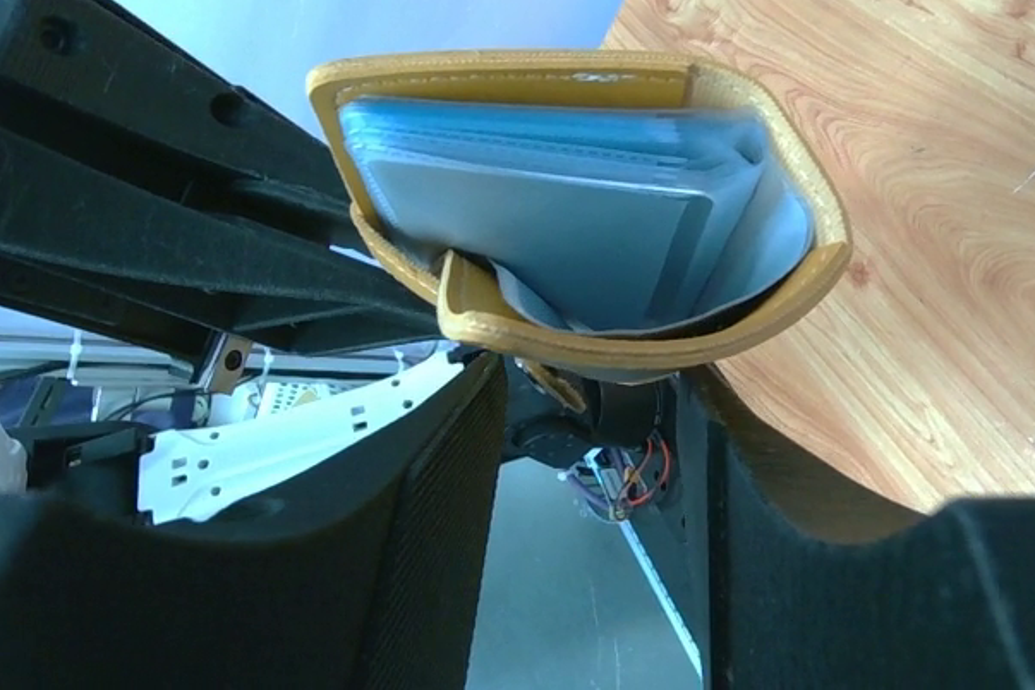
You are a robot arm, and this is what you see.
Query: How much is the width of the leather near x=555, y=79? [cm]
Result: Roughly 4.8 centimeters.
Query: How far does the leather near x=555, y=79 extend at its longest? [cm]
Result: Roughly 8.1 centimeters.
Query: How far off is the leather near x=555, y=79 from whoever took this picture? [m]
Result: Roughly 0.108 meters.
